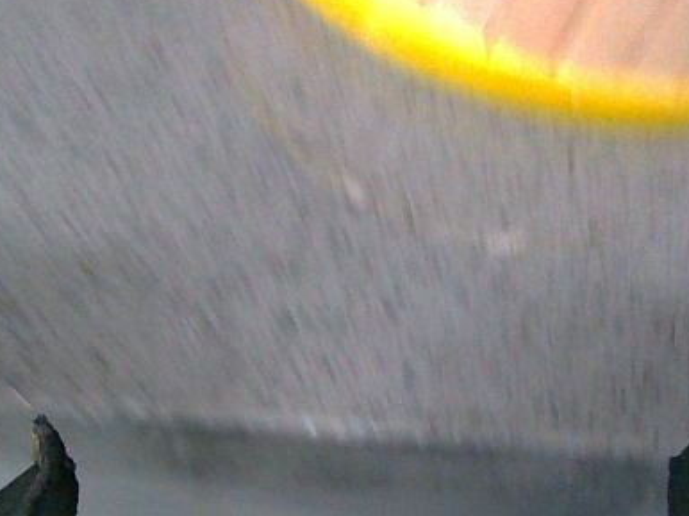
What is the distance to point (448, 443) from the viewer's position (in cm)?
14.3

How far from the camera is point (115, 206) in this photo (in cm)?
16.0

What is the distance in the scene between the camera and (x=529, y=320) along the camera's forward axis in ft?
0.541

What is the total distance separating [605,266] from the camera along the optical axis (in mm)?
179

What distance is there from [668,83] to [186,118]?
0.124 m

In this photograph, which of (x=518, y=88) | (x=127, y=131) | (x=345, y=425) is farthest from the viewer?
(x=518, y=88)

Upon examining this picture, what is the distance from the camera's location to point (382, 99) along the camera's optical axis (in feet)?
0.648

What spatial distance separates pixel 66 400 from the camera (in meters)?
0.133

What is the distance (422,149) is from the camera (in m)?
0.190

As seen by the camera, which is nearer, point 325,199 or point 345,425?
point 345,425

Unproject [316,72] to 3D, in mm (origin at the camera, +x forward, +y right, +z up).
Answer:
(198, -8, 50)

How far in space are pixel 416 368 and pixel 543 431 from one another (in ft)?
0.097

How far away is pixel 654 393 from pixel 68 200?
0.453 ft

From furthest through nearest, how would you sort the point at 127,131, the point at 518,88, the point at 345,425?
the point at 518,88
the point at 127,131
the point at 345,425

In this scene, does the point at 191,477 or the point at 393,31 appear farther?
the point at 393,31

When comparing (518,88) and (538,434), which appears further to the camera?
(518,88)

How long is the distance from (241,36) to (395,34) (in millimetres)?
42

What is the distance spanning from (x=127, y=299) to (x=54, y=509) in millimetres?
66

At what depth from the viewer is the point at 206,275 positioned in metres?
0.154

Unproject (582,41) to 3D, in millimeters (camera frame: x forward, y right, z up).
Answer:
(185, 58, 53)

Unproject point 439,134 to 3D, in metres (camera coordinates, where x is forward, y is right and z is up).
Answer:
(0.194, 0.025, 0.032)

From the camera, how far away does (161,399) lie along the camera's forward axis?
13.6 centimetres

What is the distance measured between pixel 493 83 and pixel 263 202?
0.074 m
